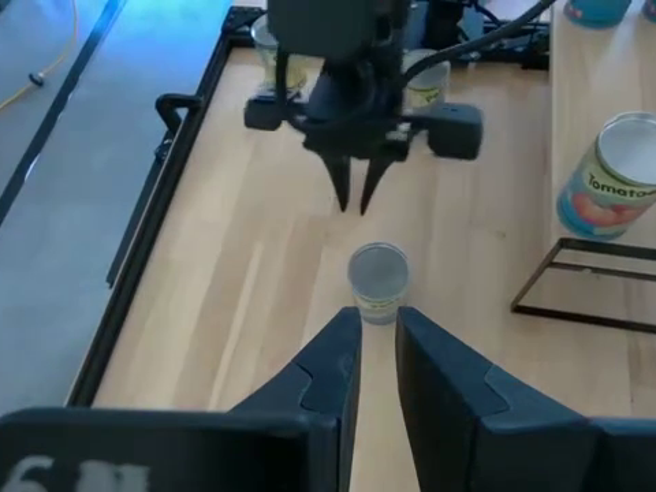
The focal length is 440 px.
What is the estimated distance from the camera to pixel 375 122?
0.951ft

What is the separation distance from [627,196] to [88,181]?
6.118 ft

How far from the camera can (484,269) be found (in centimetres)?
56.2

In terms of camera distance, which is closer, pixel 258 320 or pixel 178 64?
pixel 258 320

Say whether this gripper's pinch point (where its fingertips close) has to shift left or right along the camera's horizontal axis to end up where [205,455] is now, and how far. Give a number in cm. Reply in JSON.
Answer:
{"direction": "left", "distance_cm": 2.2}

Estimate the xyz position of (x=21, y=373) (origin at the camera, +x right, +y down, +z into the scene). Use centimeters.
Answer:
(-99.7, 41.6, 143.2)

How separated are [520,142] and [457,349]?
2.085 ft

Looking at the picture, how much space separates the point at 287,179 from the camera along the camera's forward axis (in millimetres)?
656

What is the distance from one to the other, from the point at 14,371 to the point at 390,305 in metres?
1.493

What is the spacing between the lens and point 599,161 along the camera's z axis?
13.37 inches

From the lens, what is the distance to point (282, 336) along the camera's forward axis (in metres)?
0.554

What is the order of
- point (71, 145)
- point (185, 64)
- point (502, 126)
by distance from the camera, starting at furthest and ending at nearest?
1. point (185, 64)
2. point (71, 145)
3. point (502, 126)

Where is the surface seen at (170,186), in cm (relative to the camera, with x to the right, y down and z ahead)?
(-23.6, -8.9, 66.4)

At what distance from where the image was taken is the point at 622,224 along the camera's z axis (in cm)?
37.2

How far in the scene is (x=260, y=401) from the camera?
0.202ft

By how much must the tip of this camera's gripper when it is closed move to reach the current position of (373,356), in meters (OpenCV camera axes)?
(0.043, 0.113, 0.422)

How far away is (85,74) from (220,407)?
2073mm

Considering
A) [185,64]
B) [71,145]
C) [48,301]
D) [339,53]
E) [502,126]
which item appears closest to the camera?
[339,53]

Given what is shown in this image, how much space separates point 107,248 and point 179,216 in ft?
3.676

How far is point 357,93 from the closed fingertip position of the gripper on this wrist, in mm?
217

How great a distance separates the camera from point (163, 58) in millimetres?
2041

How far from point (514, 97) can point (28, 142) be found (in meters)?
1.997

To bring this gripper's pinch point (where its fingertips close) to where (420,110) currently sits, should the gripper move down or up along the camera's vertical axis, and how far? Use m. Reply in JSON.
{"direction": "up", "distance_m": 0.124}

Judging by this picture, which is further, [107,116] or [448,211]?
[107,116]

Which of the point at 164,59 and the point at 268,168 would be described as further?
the point at 164,59

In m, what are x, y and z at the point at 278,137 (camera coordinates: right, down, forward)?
(-0.078, -0.169, 0.693)

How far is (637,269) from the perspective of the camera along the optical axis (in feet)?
1.231
